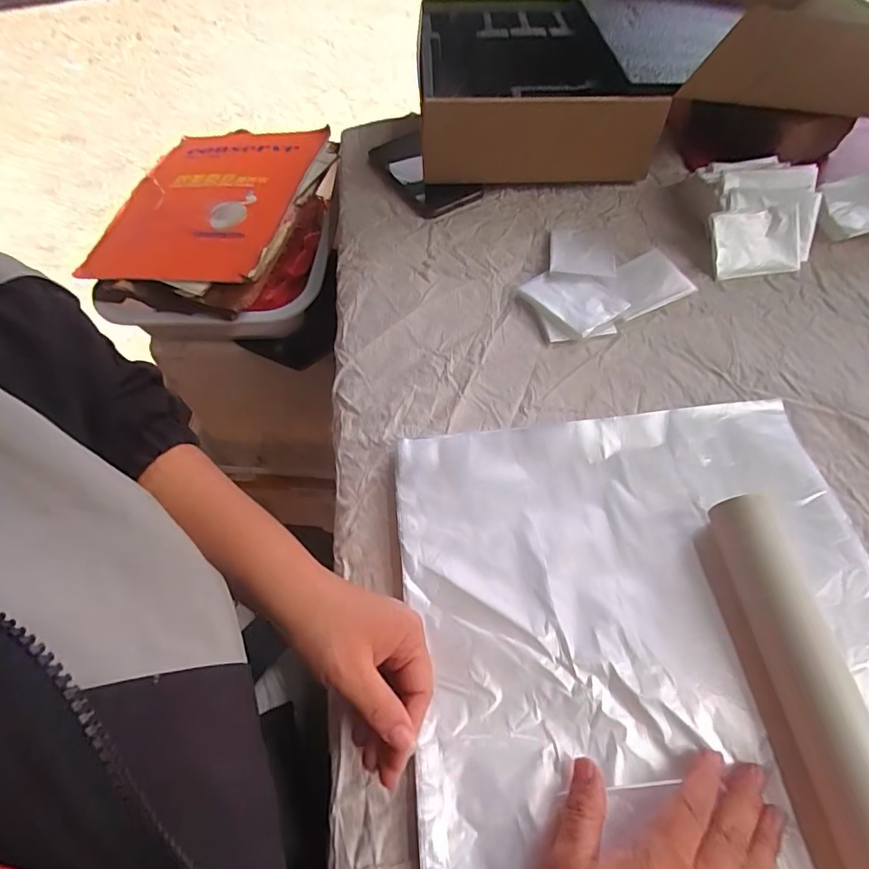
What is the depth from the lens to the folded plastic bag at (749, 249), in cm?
50.6
